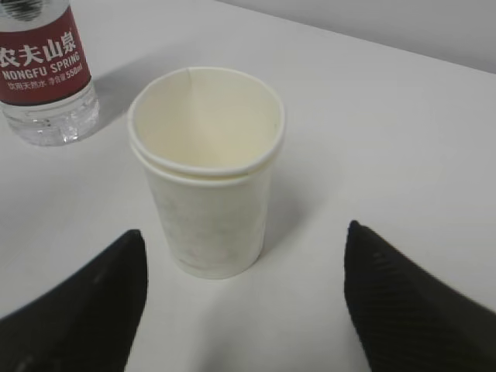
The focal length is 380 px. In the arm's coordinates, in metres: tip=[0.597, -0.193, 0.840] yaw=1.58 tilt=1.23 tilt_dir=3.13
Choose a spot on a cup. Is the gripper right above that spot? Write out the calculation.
Cup: pixel (205, 124)
Spot straight below the gripper: (236, 344)
Error right in the image ≈ -0.018 m
Error up in the image ≈ 0.094 m
Image right, in the arm's axes = (cos(yaw), sin(yaw)) = (cos(1.58), sin(1.58)) = (-0.009, 1.000)
Image up, in the arm's axes = (-sin(yaw), cos(yaw)) = (-1.000, -0.009)
Move = error right · image right + error up · image up = -0.018 · (-0.009, 1.000) + 0.094 · (-1.000, -0.009) = (-0.094, -0.019) m
New position = tip + move = (0.597, -0.193) + (-0.094, -0.019) = (0.503, -0.212) m
Length of the move = √((-0.094)² + (-0.019)²) = 0.096 m
Lined up (within 0.02 m)? 0.096 ≥ 0.02, so no
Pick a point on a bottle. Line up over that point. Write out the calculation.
Bottle: pixel (49, 100)
Spot straight below the gripper: (236, 344)
Error right in the image ≈ -0.126 m
Error up in the image ≈ 0.151 m
Image right, in the arm's axes = (cos(yaw), sin(yaw)) = (cos(1.58), sin(1.58)) = (-0.009, 1.000)
Image up, in the arm's axes = (-sin(yaw), cos(yaw)) = (-1.000, -0.009)
Move = error right · image right + error up · image up = -0.126 · (-0.009, 1.000) + 0.151 · (-1.000, -0.009) = (-0.150, -0.127) m
New position = tip + move = (0.597, -0.193) + (-0.150, -0.127) = (0.447, -0.320) m
Length of the move = √((-0.150)² + (-0.127)²) = 0.197 m
Already lined up (within 0.02 m)? 0.197 ≥ 0.02, so no
